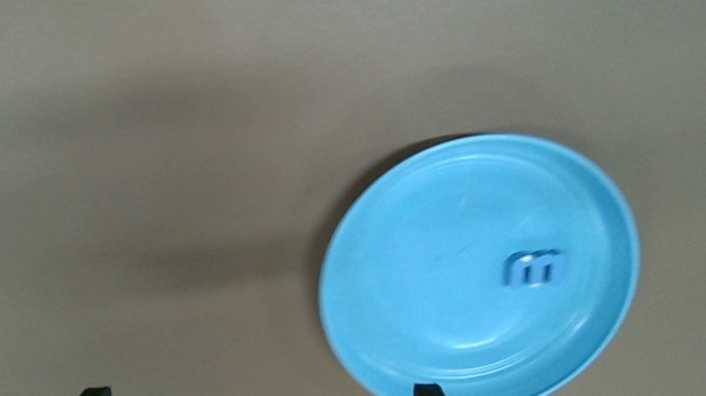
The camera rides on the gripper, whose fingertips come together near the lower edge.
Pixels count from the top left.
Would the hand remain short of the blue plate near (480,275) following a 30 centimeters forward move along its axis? No
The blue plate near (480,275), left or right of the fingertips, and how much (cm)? The lateral move that lines the hand up with the blue plate near (480,275) is 13.3 centimeters right.
